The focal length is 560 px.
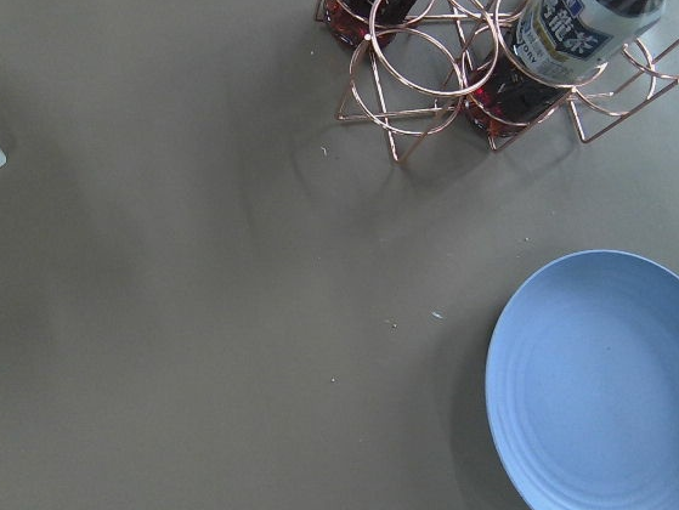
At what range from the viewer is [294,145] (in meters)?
0.444

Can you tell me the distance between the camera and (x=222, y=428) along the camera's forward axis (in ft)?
1.264

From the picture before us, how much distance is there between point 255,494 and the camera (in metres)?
0.380

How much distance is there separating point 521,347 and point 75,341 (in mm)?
323

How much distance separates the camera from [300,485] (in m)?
0.387

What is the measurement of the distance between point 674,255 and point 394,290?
10.32 inches

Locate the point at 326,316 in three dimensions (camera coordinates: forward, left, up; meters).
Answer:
(0.418, 0.010, -0.045)

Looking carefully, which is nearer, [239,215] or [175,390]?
[175,390]

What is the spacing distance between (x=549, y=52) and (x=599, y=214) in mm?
180

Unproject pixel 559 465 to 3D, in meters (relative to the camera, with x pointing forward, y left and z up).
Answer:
(0.425, -0.166, -0.159)

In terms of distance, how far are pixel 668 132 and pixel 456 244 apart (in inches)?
9.81

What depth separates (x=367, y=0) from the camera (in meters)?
0.427

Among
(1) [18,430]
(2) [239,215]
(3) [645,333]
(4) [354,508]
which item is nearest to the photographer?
(1) [18,430]

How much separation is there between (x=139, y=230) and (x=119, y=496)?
0.176m

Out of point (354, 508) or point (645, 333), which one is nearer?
point (354, 508)

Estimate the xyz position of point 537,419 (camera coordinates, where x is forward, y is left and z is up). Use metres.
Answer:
(0.432, -0.152, -0.126)

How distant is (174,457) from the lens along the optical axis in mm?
375

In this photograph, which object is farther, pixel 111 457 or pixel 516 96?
pixel 516 96

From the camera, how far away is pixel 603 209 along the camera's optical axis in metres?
0.489

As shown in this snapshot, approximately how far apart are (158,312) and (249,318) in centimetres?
6.2

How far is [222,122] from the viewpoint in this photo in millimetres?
435

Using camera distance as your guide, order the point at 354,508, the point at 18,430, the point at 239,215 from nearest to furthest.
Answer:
the point at 18,430
the point at 354,508
the point at 239,215

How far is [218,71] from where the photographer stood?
0.444 m
